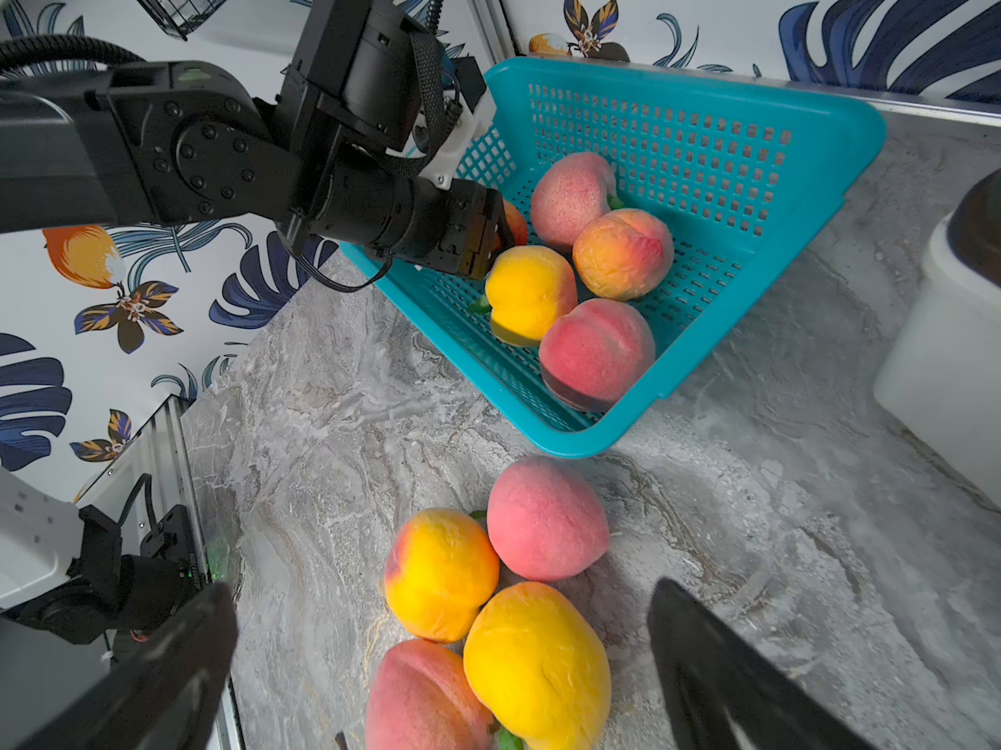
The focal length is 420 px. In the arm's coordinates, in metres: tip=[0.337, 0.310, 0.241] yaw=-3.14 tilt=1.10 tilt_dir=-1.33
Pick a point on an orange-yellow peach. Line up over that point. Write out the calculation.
Orange-yellow peach: pixel (625, 243)
Going straight down, the gripper lands at: (584, 639)
Offset right in the picture ≈ 0.072 m
Offset up in the picture ≈ 0.235 m
Picture right, in the arm's axes = (cos(yaw), sin(yaw)) = (cos(-3.14), sin(-3.14)) = (-1.000, -0.002)
Picture up, in the arm's axes = (-sin(yaw), cos(yaw)) = (0.002, -1.000)
Move = offset right × picture right + offset up × picture up = 0.072 × (-1.000, -0.002) + 0.235 × (0.002, -1.000) = (-0.072, -0.235) m
Target = tip + move = (0.337, 0.310) + (-0.072, -0.235) = (0.265, 0.075) m
Length of the move = √((-0.072)² + (-0.235)²) = 0.246 m
Lined up before the move (within 0.02 m)? 0.246 ≥ 0.02, so no
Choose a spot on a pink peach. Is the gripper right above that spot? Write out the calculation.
Pink peach: pixel (596, 347)
Going straight down, the gripper lands at: (584, 639)
Offset right in the picture ≈ 0.037 m
Offset up in the picture ≈ 0.154 m
Picture right, in the arm's axes = (cos(yaw), sin(yaw)) = (cos(-3.14), sin(-3.14)) = (-1.000, -0.002)
Picture up, in the arm's axes = (-sin(yaw), cos(yaw)) = (0.002, -1.000)
Move = offset right × picture right + offset up × picture up = 0.037 × (-1.000, -0.002) + 0.154 × (0.002, -1.000) = (-0.037, -0.154) m
Target = tip + move = (0.337, 0.310) + (-0.037, -0.154) = (0.300, 0.156) m
Length of the move = √((-0.037)² + (-0.154)²) = 0.158 m
Lined up (within 0.02 m)? 0.158 ≥ 0.02, so no
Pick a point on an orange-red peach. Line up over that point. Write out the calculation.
Orange-red peach: pixel (425, 712)
Going straight down, the gripper lands at: (584, 639)
Offset right in the picture ≈ -0.092 m
Offset up in the picture ≈ -0.033 m
Picture right, in the arm's axes = (cos(yaw), sin(yaw)) = (cos(-3.14), sin(-3.14)) = (-1.000, -0.002)
Picture up, in the arm's axes = (-sin(yaw), cos(yaw)) = (0.002, -1.000)
Move = offset right × picture right + offset up × picture up = -0.092 × (-1.000, -0.002) + (-0.033) × (0.002, -1.000) = (0.092, 0.033) m
Target = tip + move = (0.337, 0.310) + (0.092, 0.033) = (0.429, 0.343) m
Length of the move = √(0.092² + 0.033²) = 0.098 m
Lined up before the move (within 0.02 m)? 0.098 ≥ 0.02, so no
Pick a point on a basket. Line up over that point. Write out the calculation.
Basket: pixel (742, 160)
Going straight down, the gripper lands at: (584, 639)
Offset right in the picture ≈ 0.160 m
Offset up in the picture ≈ 0.271 m
Picture right, in the arm's axes = (cos(yaw), sin(yaw)) = (cos(-3.14), sin(-3.14)) = (-1.000, -0.002)
Picture up, in the arm's axes = (-sin(yaw), cos(yaw)) = (0.002, -1.000)
Move = offset right × picture right + offset up × picture up = 0.160 × (-1.000, -0.002) + 0.271 × (0.002, -1.000) = (-0.159, -0.271) m
Target = tip + move = (0.337, 0.310) + (-0.159, -0.271) = (0.178, 0.039) m
Length of the move = √((-0.159)² + (-0.271)²) = 0.314 m
Lined up before the move (within 0.02 m)? 0.314 ≥ 0.02, so no
